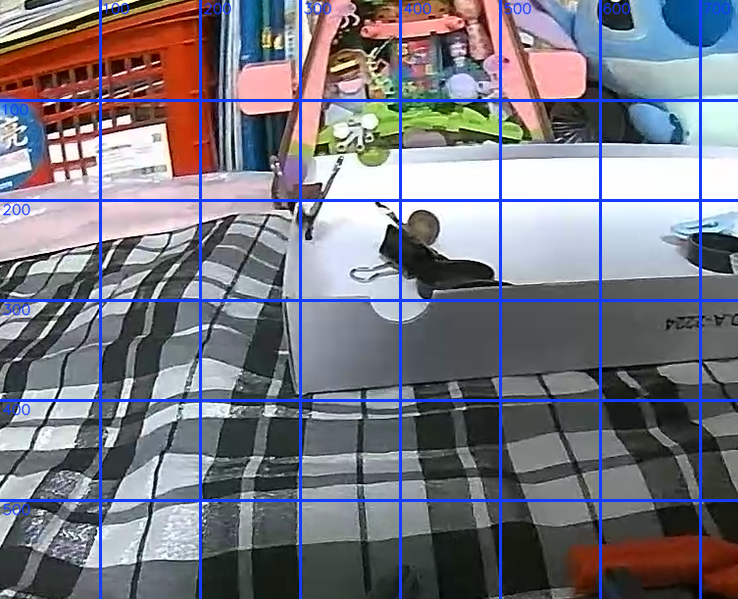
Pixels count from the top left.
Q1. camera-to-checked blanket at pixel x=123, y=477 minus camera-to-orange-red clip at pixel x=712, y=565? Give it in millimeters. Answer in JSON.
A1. {"estimate_mm": 61}

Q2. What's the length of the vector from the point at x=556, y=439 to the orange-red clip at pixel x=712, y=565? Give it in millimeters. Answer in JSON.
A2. {"estimate_mm": 67}

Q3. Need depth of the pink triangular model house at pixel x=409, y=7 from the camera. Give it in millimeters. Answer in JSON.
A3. {"estimate_mm": 431}

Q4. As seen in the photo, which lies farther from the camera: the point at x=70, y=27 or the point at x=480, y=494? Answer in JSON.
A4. {"estimate": "point at x=70, y=27"}

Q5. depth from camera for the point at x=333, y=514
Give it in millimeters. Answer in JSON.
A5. {"estimate_mm": 182}

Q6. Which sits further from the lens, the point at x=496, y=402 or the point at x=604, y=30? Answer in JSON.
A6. {"estimate": "point at x=604, y=30"}

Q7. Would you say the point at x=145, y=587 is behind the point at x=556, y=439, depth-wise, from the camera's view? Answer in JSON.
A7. {"estimate": false}

